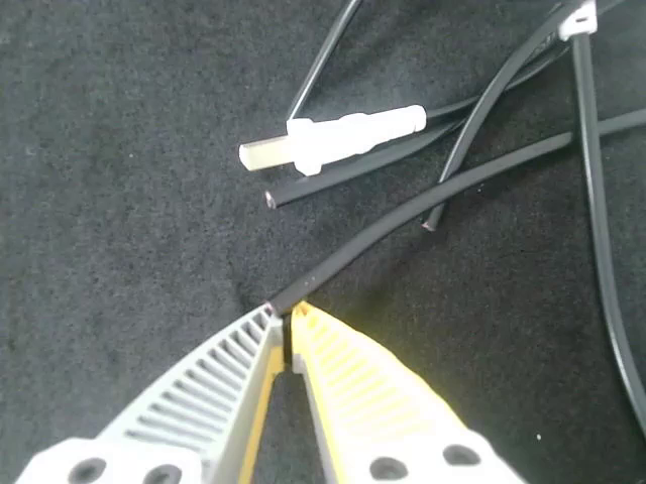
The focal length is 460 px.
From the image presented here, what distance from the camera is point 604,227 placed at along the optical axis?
0.135 metres

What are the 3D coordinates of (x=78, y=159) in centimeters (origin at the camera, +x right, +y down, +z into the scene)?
(-7.1, -2.4, 14.1)

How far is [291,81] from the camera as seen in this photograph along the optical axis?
5.56 inches

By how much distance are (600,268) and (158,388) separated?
123 mm

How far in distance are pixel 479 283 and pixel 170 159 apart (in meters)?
0.099

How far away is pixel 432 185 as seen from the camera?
137 mm

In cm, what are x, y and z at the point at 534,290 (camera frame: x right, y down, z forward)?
(6.4, 1.6, 13.4)

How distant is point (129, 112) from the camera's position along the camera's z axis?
141 mm

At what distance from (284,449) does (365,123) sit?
0.095m

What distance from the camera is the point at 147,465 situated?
2.72 inches

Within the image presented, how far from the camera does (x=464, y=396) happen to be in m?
0.131

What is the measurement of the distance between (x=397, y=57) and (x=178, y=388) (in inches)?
4.39

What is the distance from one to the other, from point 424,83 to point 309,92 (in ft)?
0.115

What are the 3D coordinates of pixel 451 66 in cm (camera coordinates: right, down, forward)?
(4.2, -5.2, 14.0)

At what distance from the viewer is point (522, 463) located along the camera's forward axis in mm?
130

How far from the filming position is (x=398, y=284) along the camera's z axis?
0.442ft

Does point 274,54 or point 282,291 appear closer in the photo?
point 282,291

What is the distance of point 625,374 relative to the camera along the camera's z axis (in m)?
0.130

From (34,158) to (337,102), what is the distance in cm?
9.4
